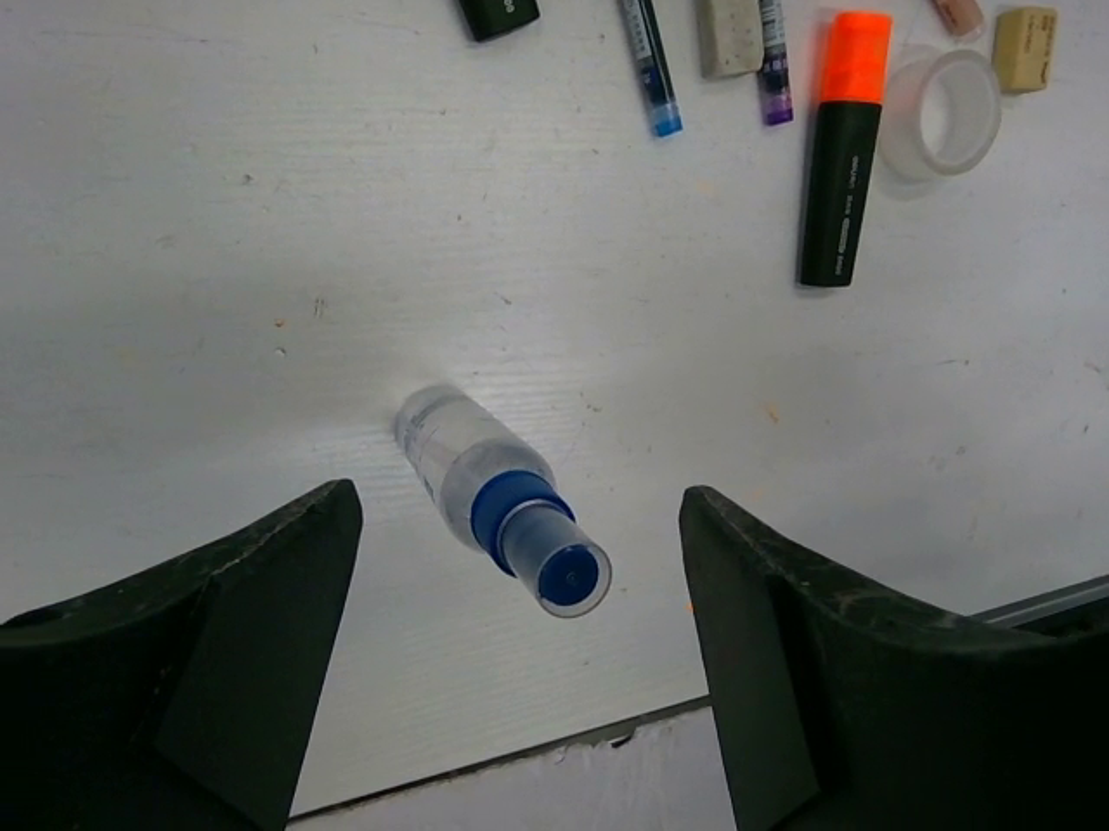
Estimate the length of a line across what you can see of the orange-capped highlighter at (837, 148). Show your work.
Actual size ≈ 2.4 cm
Edges: (813, 145), (871, 154)
Size in the image = √((871 − 813)² + (154 − 145)²) = 59 px
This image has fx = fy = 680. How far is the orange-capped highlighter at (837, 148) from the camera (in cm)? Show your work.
Distance = focal length × actual size / size in the image = 680 × 2.4 / 59 = 27.7 cm
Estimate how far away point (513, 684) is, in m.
0.298
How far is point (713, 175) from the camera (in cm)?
27.1
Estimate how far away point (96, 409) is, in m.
0.216
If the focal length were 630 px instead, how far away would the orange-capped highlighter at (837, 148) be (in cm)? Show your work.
Distance = focal length × actual size / size in the image = 630 × 2.4 / 59 = 25.6 cm
